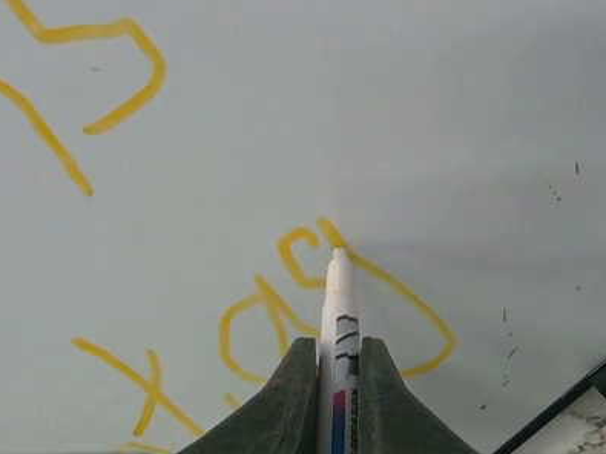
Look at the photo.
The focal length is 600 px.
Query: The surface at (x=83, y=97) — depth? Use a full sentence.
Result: Judging by eye, the surface at (x=83, y=97) is 177 millimetres from the camera.
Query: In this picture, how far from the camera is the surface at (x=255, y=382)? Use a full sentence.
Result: The depth of the surface at (x=255, y=382) is 214 millimetres.
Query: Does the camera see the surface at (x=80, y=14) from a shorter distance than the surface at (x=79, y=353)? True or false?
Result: True
